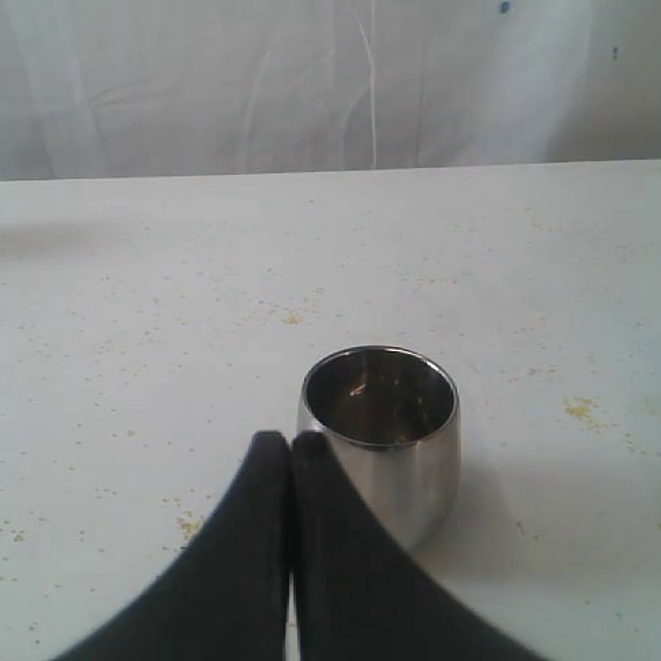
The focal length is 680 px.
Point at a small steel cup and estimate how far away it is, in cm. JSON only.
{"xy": [384, 405], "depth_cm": 32.9}
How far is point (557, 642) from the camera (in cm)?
26.8
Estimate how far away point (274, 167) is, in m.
0.792
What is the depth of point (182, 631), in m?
0.063
